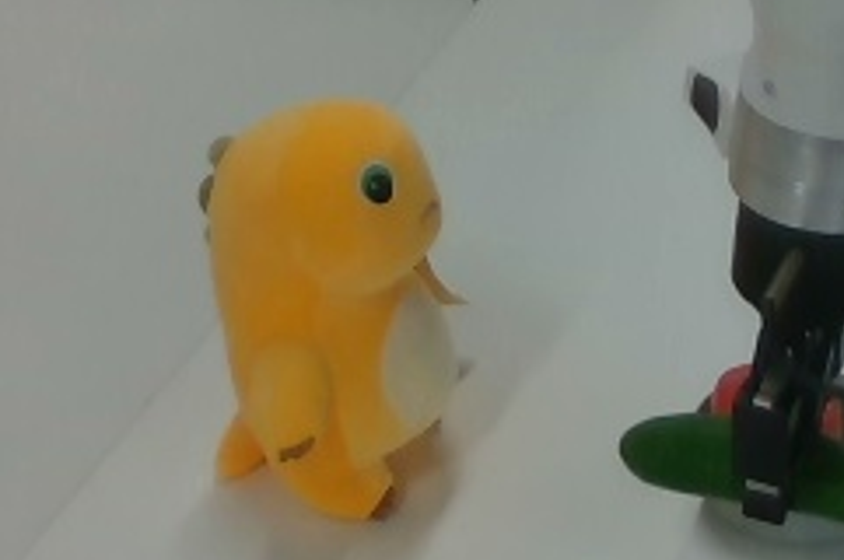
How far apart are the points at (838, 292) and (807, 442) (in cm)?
14.7
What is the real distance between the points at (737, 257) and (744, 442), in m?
0.085
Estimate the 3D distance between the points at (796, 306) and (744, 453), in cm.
7.9
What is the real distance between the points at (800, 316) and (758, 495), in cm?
11.0
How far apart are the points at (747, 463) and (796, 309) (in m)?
0.084
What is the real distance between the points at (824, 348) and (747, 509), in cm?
9.7
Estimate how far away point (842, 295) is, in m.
0.950
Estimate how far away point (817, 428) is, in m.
1.072
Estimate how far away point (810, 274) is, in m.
0.944
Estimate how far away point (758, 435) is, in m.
0.979
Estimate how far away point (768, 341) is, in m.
0.974
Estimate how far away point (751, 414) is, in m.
0.967
